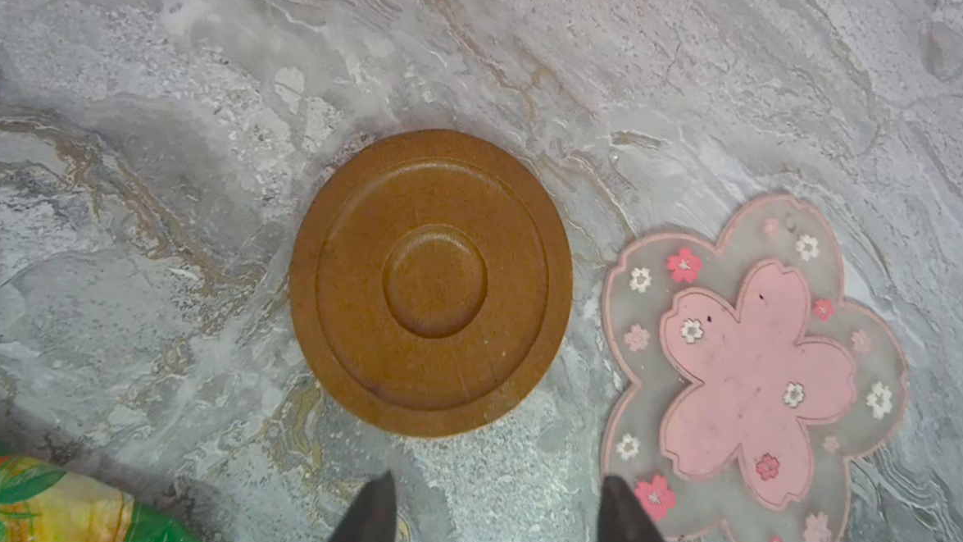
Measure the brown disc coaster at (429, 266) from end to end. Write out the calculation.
Actual size ≈ 10.8 cm
Edge pixels: (289, 283), (571, 283)
Apparent size = 571 - 289 = 282 px
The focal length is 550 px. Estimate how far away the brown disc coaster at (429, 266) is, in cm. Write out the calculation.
Depth = focal length * actual size / apparent size = 550 * 10.8 / 282 = 21.1 cm
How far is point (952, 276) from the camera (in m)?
0.27
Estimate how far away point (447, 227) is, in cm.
21.9
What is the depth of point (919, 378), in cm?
26.5
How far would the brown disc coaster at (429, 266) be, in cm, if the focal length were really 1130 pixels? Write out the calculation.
Depth = focal length * actual size / apparent size = 1130 * 10.8 / 282 = 43.3 cm
